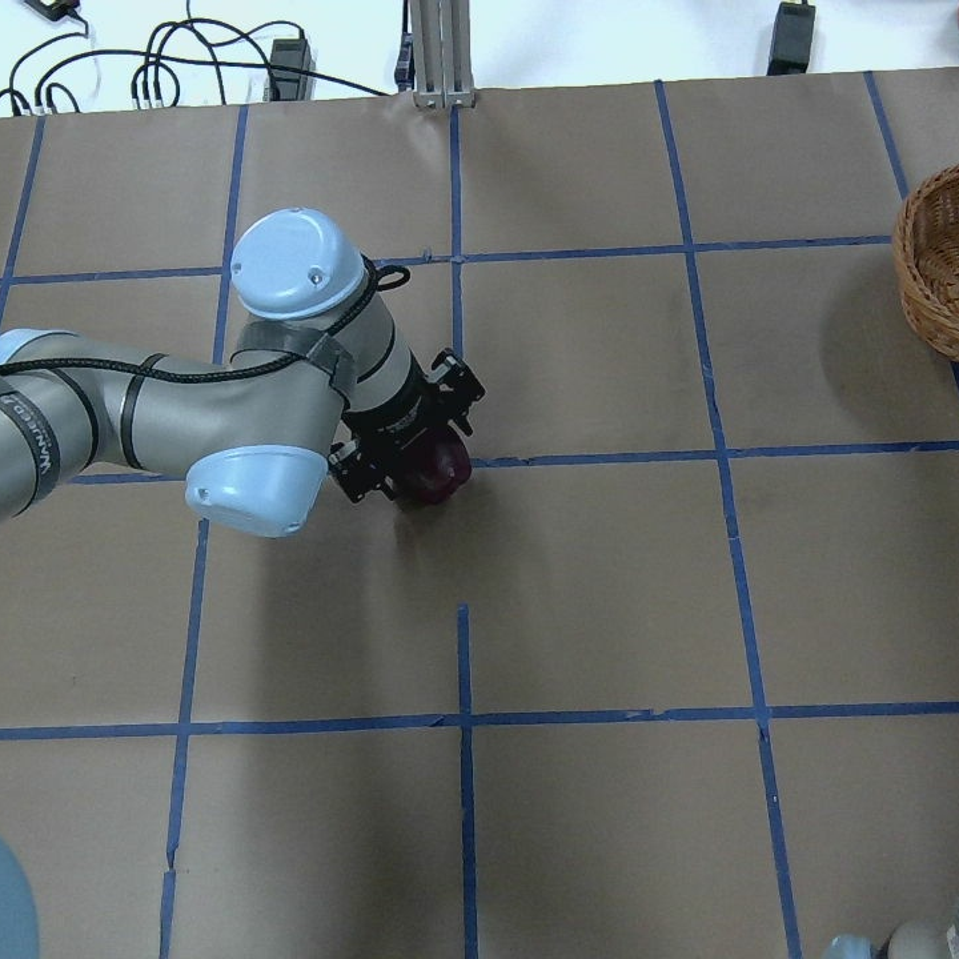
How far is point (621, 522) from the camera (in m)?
0.851
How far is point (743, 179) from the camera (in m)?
1.001
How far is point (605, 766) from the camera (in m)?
0.765
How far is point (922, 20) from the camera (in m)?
1.195
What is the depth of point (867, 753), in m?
0.757
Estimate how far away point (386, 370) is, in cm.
65.3
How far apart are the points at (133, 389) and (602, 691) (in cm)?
46.1
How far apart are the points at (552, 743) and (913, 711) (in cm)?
29.9
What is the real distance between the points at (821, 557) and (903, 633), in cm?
9.1
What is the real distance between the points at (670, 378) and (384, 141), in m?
0.429
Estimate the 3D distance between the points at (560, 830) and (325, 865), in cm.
18.9
